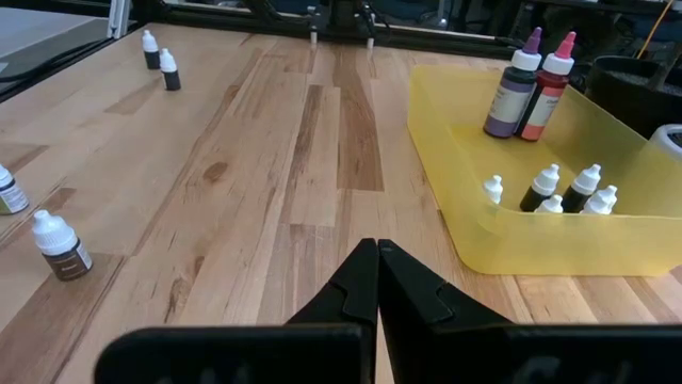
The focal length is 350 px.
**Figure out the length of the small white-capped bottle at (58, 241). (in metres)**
0.046 m.

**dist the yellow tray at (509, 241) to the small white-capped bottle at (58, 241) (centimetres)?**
28.1 cm.

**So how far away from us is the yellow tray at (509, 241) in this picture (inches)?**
8.9 in.

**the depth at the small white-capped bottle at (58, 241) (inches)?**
8.0 in.

